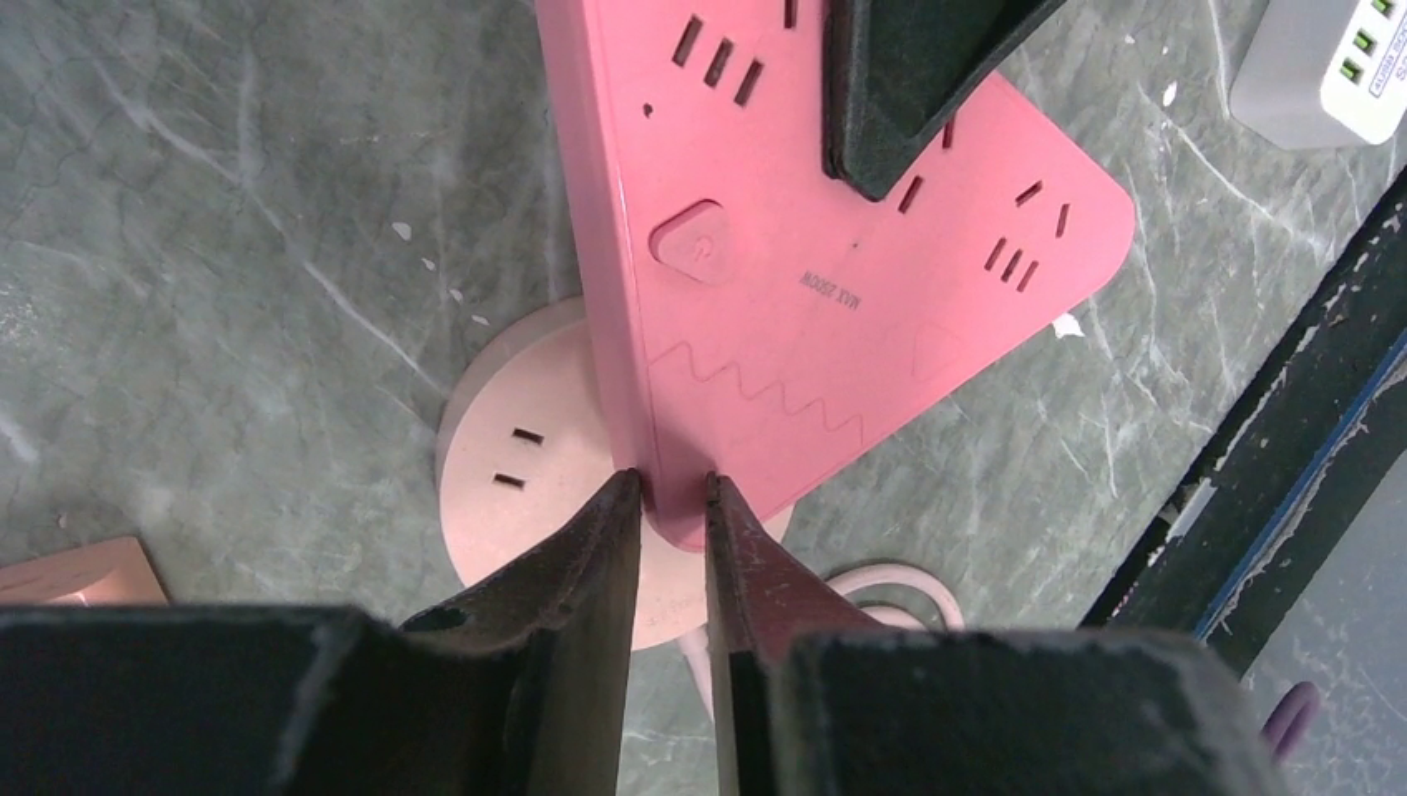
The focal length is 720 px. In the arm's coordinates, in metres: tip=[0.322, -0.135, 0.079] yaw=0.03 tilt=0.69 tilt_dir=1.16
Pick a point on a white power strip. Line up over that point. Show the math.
White power strip: at (1321, 82)
Going straight down, the gripper lands at: (672, 486)
Error right in the image ≈ 0.241 m
Error up in the image ≈ 0.099 m
Image right, in the arm's axes = (cos(yaw), sin(yaw)) = (cos(0.03), sin(0.03)) = (1.000, 0.030)
Image up, in the arm's axes = (-sin(yaw), cos(yaw)) = (-0.030, 1.000)
Move = error right · image right + error up · image up = 0.241 · (1.000, 0.030) + 0.099 · (-0.030, 1.000) = (0.238, 0.106) m
Goal = tip + move = (0.322, -0.135) + (0.238, 0.106) = (0.560, -0.029) m
Length of the move = √(0.238² + 0.106²) = 0.261 m
Already lined up (within 0.02 m)? 0.261 ≥ 0.02, so no
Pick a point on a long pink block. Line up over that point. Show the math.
Long pink block: at (803, 307)
Going straight down, the gripper lands at: (672, 486)
Error right in the image ≈ 0.025 m
Error up in the image ≈ 0.037 m
Image right, in the arm's axes = (cos(yaw), sin(yaw)) = (cos(0.03), sin(0.03)) = (1.000, 0.030)
Image up, in the arm's axes = (-sin(yaw), cos(yaw)) = (-0.030, 1.000)
Move = error right · image right + error up · image up = 0.025 · (1.000, 0.030) + 0.037 · (-0.030, 1.000) = (0.024, 0.038) m
Goal = tip + move = (0.322, -0.135) + (0.024, 0.038) = (0.346, -0.097) m
Length of the move = √(0.024² + 0.038²) = 0.045 m
Already lined up (within 0.02 m)? 0.045 ≥ 0.02, so no
